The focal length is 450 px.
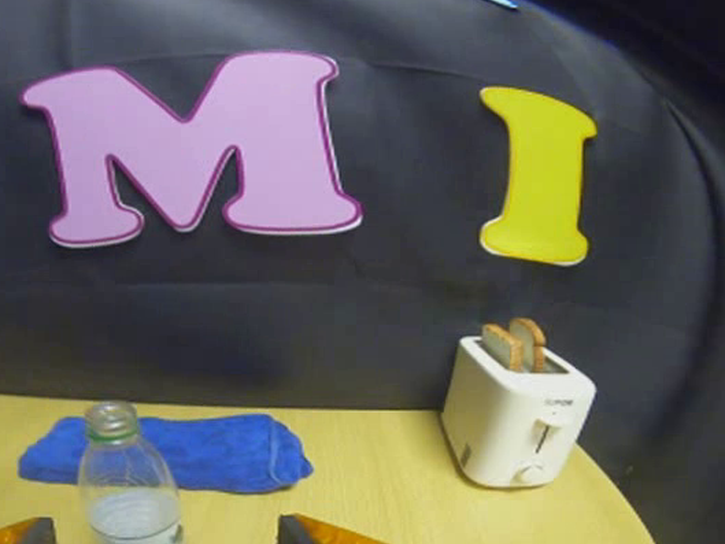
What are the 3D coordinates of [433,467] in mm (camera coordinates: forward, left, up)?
(489, -107, -254)

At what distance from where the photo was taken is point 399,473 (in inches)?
18.55

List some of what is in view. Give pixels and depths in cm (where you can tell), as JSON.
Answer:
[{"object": "toaster", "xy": [515, 413], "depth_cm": 43.1}, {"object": "blue cloth", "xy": [165, 451]}, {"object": "water bottle", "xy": [132, 509]}]

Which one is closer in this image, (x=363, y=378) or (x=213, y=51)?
(x=213, y=51)

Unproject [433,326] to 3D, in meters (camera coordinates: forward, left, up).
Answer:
(0.601, -0.101, -0.078)

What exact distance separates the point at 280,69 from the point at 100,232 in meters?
0.32

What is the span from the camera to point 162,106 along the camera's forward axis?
1.446 feet

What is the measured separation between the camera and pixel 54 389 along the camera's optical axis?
0.51 metres

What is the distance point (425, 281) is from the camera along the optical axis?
577 millimetres

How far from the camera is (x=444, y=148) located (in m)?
0.53

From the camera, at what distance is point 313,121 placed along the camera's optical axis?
489 millimetres

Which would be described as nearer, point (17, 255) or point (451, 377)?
point (17, 255)

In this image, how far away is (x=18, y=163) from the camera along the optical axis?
0.40 m

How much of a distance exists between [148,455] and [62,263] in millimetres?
388

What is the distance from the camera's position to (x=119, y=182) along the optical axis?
0.45m

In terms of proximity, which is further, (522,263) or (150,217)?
(522,263)

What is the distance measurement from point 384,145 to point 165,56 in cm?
27.6

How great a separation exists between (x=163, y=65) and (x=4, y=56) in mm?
218
